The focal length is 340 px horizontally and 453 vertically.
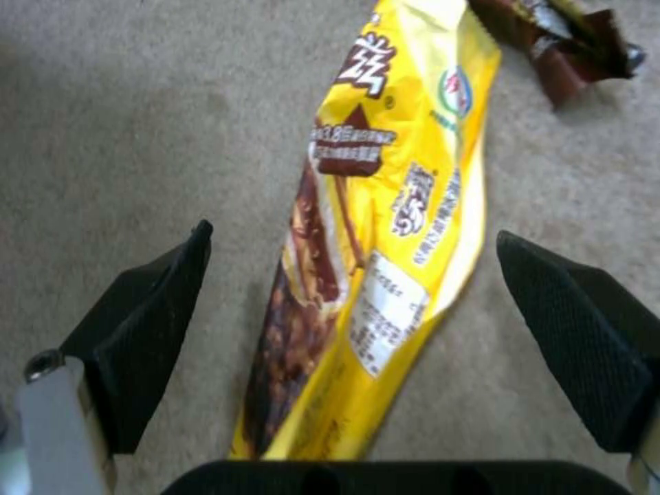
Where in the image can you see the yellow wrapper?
(372,240)

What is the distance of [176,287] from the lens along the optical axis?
3.81 inches

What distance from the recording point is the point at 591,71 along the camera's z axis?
0.150 metres

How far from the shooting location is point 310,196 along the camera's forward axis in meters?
0.137

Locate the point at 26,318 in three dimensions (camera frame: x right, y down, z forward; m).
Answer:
(-0.143, 0.023, 0.158)

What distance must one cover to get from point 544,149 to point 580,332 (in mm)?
105

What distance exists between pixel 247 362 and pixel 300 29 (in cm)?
14.9

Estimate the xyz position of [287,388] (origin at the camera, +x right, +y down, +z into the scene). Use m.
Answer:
(-0.016, 0.039, 0.127)

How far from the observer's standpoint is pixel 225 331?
150 mm

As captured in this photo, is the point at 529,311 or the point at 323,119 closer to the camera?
the point at 529,311

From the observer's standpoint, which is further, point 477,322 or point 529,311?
point 477,322

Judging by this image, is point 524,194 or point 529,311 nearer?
point 529,311

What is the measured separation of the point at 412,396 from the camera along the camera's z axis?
0.133 metres

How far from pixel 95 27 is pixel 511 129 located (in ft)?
0.827

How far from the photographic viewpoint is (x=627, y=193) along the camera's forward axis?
0.153 metres

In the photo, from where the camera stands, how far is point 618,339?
0.237 feet

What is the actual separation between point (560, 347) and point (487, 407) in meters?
0.049

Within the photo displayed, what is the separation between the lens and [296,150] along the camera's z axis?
0.579ft
